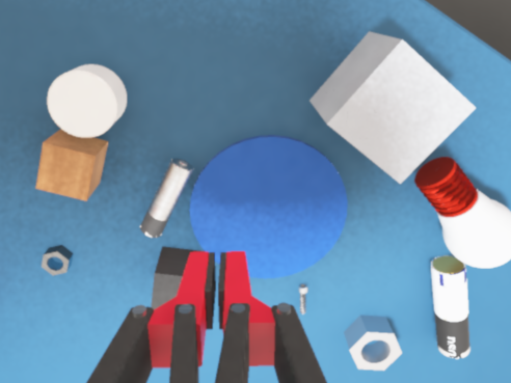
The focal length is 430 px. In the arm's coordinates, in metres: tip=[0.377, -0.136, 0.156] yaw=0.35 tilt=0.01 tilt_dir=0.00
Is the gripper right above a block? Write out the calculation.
Block: pixel (71, 165)
Going straight down, the gripper lands at: (223, 184)
Gap right in the image: about -0.081 m
Gap up in the image: about 0.024 m
Image right, in the arm's axes = (cos(yaw), sin(yaw)) = (cos(0.35), sin(0.35)) = (0.939, 0.343)
Image up, in the arm's axes = (-sin(yaw), cos(yaw)) = (-0.343, 0.939)
Move = gap right * image right + gap up * image up = -0.081 * (0.939, 0.343) + 0.024 * (-0.343, 0.939) = (-0.084, -0.005) m
Goal = tip + move = (0.377, -0.136) + (-0.084, -0.005) = (0.293, -0.141) m
Length of the move = sqrt((-0.084)^2 + (-0.005)^2) = 0.084 m
Lined up (within 0.02 m)? 0.084 >= 0.02, so no
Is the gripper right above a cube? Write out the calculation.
Cube: pixel (168, 274)
Going straight down, the gripper lands at: (223, 184)
Gap right in the image: about -0.032 m
Gap up in the image: about -0.047 m
Image right, in the arm's axes = (cos(yaw), sin(yaw)) = (cos(0.35), sin(0.35)) = (0.939, 0.343)
Image up, in the arm's axes = (-sin(yaw), cos(yaw)) = (-0.343, 0.939)
Move = gap right * image right + gap up * image up = -0.032 * (0.939, 0.343) + (-0.047) * (-0.343, 0.939) = (-0.014, -0.055) m
Goal = tip + move = (0.377, -0.136) + (-0.014, -0.055) = (0.363, -0.191) m
Length of the move = sqrt((-0.014)^2 + (-0.055)^2) = 0.057 m
Lined up (within 0.02 m)? 0.057 >= 0.02, so no
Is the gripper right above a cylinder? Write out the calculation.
Cylinder: pixel (86, 101)
Going straight down, the gripper lands at: (223, 184)
Gap right in the image: about -0.069 m
Gap up in the image: about 0.058 m
Image right, in the arm's axes = (cos(yaw), sin(yaw)) = (cos(0.35), sin(0.35)) = (0.939, 0.343)
Image up, in the arm's axes = (-sin(yaw), cos(yaw)) = (-0.343, 0.939)
Move = gap right * image right + gap up * image up = -0.069 * (0.939, 0.343) + 0.058 * (-0.343, 0.939) = (-0.085, 0.031) m
Goal = tip + move = (0.377, -0.136) + (-0.085, 0.031) = (0.292, -0.105) m
Length of the move = sqrt((-0.085)^2 + 0.031^2) = 0.090 m
Lined up (within 0.02 m)? 0.090 >= 0.02, so no
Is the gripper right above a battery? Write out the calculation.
Battery: pixel (166, 197)
Going straight down, the gripper lands at: (223, 184)
Gap right in the image: about -0.033 m
Gap up in the image: about -0.003 m
Image right, in the arm's axes = (cos(yaw), sin(yaw)) = (cos(0.35), sin(0.35)) = (0.939, 0.343)
Image up, in the arm's axes = (-sin(yaw), cos(yaw)) = (-0.343, 0.939)
Move = gap right * image right + gap up * image up = -0.033 * (0.939, 0.343) + (-0.003) * (-0.343, 0.939) = (-0.030, -0.014) m
Goal = tip + move = (0.377, -0.136) + (-0.030, -0.014) = (0.347, -0.150) m
Length of the move = sqrt((-0.030)^2 + (-0.014)^2) = 0.033 m
Lined up (within 0.02 m)? 0.033 >= 0.02, so no
